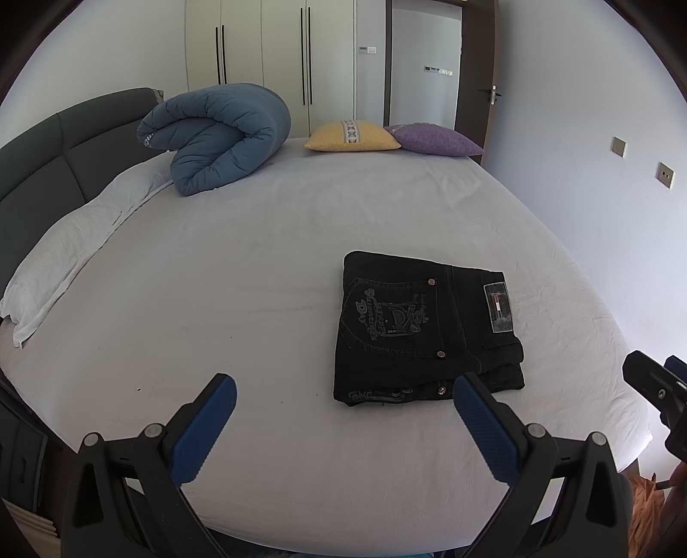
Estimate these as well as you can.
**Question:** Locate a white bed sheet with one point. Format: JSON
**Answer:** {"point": [223, 301]}

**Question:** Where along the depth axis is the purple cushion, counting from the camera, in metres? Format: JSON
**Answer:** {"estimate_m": 1.030}

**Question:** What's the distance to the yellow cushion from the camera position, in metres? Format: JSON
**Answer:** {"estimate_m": 1.088}

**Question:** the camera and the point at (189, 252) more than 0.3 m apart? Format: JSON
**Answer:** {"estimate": true}

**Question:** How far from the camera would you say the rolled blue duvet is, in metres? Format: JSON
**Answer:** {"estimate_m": 0.761}

